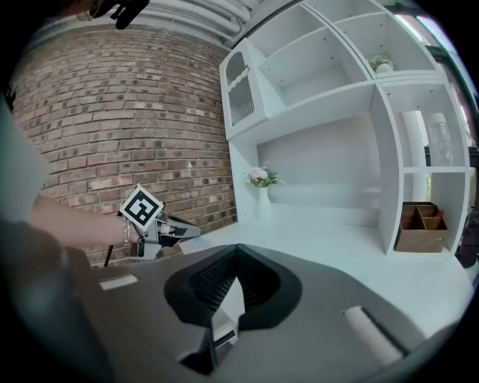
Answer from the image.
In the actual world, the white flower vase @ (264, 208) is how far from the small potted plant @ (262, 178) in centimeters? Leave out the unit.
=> 18.3
